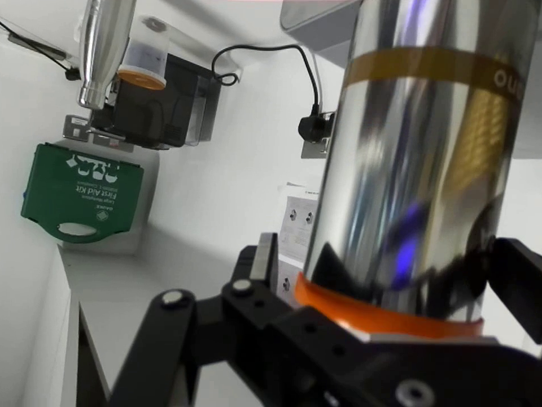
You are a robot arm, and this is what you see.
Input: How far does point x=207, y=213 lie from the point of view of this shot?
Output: ~111.3 cm
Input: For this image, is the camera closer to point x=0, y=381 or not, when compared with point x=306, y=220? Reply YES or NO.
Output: NO
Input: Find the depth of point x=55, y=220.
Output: ~143.4 cm
